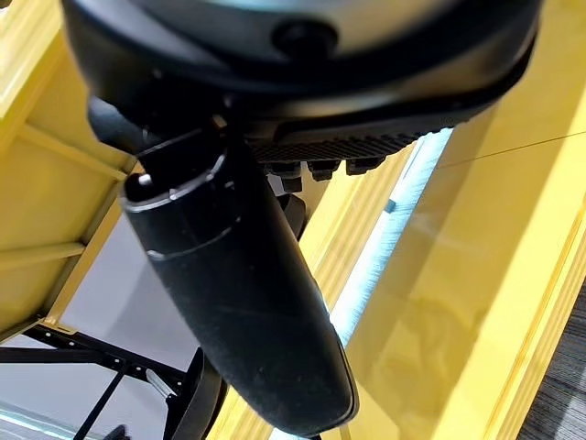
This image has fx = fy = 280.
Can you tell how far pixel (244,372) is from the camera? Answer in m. 0.08 m
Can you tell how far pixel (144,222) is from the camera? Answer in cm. 6 cm
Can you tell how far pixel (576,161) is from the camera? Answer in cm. 49 cm
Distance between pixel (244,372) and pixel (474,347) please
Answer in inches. 22 in
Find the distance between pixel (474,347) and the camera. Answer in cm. 50 cm
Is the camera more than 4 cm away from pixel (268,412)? Yes
